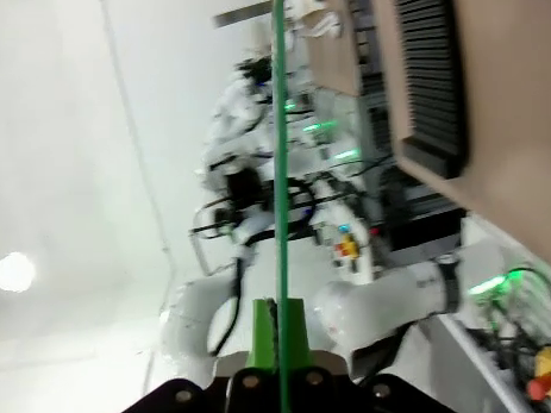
The additional distance from the camera to the point at 144,181, beyond the point at 482,156, is 4.68 meters.
Measured from the camera, the point at 418,85 is 0.68 meters away.
Between the point at 418,51 and the point at 14,390, the more distant from the lens is the point at 14,390.
Looking through the camera, the point at 62,388 is about 3.48 meters away.
